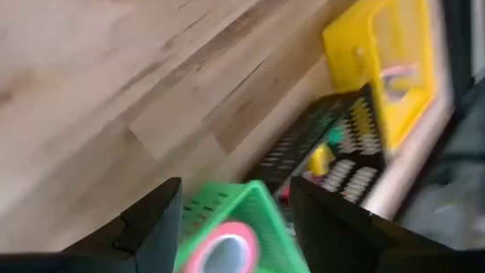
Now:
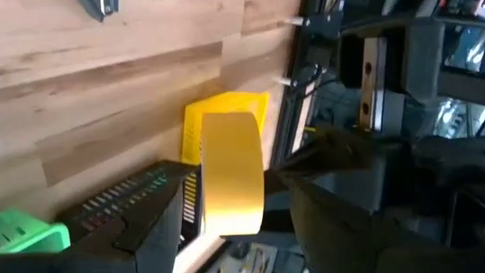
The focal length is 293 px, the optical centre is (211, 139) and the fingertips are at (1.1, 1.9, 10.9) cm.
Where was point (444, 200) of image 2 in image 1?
out of view
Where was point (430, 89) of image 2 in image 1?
out of view
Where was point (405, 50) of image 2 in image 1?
out of view
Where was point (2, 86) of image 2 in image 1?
[161, 77]
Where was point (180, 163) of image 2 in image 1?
[338, 94]
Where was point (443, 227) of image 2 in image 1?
out of view
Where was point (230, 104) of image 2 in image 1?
[373, 5]
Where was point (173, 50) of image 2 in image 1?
out of view
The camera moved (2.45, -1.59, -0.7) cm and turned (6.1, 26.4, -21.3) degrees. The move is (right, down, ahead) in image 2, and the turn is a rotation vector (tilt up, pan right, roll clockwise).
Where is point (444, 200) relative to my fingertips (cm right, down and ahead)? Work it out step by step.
In image 1: out of view, so can't triangulate
Depth ≈ 13.5 cm
Right of the camera ≈ 10.9 cm
Down from the camera ≈ 2.9 cm
Offset = (right, down, depth) - fingertips = (10.9, 2.9, 13.5) - (1.1, 1.9, 10.9) = (9.8, 1.0, 2.6) cm
Would closing now pinch that exact spot? no
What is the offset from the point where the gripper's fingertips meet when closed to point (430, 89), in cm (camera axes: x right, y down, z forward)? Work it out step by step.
In image 1: out of view, so can't triangulate
Depth ≈ 12.0 cm
Right of the camera = (x - centre x) * depth / focal length = (430 - 211) * 12.0 / 293 = 9.0 cm
Down from the camera = (y - centre y) * depth / focal length = (89 - 139) * 12.0 / 293 = -2.0 cm
Offset = (right, down, depth) - fingertips = (9.0, -2.0, 12.0) - (1.1, 1.9, 10.9) = (7.9, -3.9, 1.1) cm
Would closing now pinch that exact spot? no
